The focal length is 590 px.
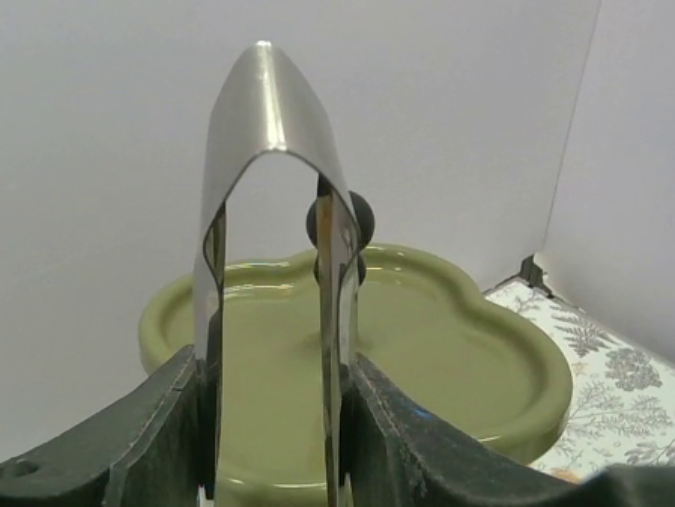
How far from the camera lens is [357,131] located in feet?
1.70

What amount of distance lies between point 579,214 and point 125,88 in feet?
1.88

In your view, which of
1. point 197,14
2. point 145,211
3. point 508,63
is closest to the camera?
point 197,14

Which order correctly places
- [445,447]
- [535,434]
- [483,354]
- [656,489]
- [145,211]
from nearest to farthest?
[656,489] → [445,447] → [535,434] → [483,354] → [145,211]

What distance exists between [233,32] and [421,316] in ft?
0.78

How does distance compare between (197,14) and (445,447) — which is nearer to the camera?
(445,447)

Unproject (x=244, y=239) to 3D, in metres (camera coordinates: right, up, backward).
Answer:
(-0.078, 0.011, -0.491)

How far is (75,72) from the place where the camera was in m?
0.35

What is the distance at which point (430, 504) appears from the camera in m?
0.06

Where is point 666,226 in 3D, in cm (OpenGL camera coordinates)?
(34.6, 2.7, -65.6)

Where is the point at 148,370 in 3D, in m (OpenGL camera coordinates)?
(-0.086, -0.053, -0.258)

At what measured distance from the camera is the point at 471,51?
564 mm

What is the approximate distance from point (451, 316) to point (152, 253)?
0.24 meters

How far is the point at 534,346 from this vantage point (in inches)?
10.92

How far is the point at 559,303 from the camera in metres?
0.75

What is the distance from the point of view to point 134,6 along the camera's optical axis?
0.36 m

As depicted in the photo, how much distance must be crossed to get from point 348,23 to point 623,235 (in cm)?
42.7

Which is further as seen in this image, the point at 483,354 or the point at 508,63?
the point at 508,63

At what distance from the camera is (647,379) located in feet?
2.02

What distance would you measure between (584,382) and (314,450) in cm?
47.0

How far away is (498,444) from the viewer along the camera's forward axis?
222 millimetres

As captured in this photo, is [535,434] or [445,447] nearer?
[445,447]

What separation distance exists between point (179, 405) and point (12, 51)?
0.31 meters
